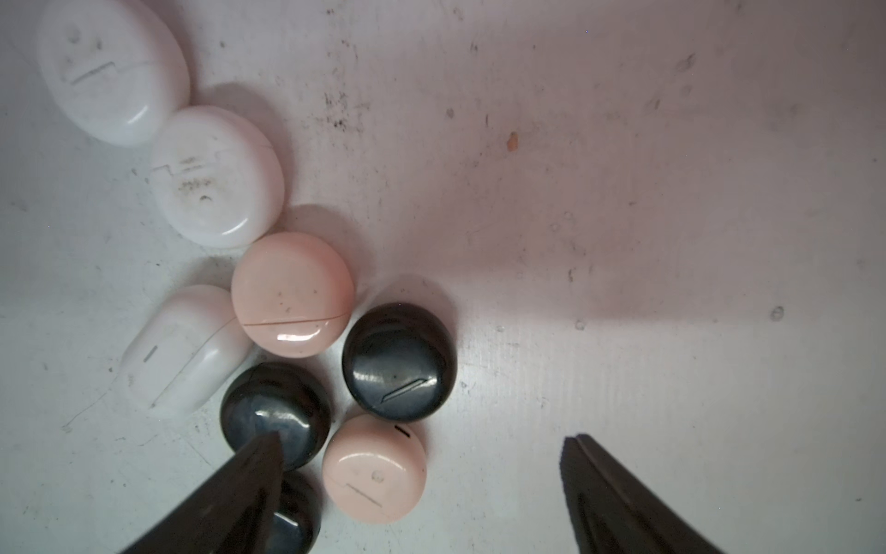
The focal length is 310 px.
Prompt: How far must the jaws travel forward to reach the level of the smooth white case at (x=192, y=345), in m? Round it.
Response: 0.04 m forward.

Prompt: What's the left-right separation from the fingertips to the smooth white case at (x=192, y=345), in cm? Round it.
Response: Something like 10 cm left.

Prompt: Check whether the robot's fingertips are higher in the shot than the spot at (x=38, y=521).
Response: Yes.

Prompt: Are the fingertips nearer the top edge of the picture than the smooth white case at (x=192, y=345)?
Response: No.

